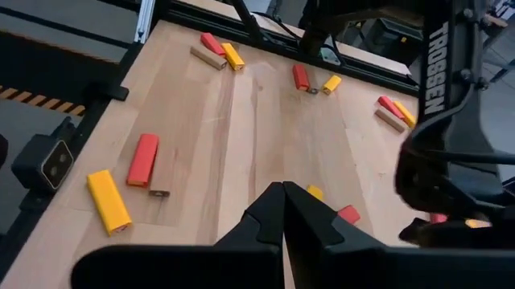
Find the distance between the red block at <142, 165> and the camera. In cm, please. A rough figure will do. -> About 32 cm from the camera.
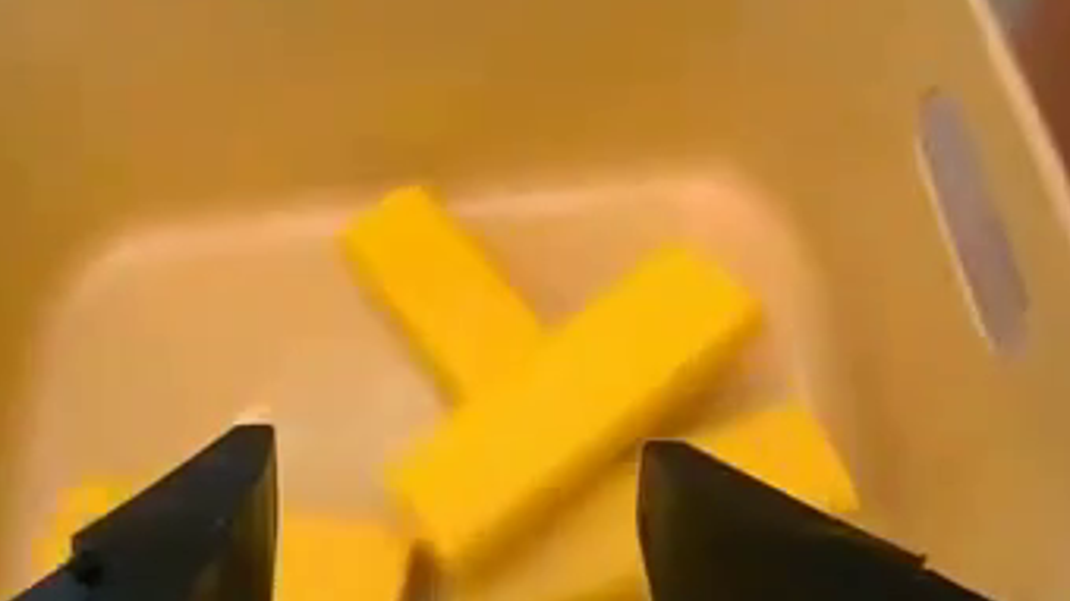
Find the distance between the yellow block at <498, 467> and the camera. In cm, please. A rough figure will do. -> About 19 cm from the camera.
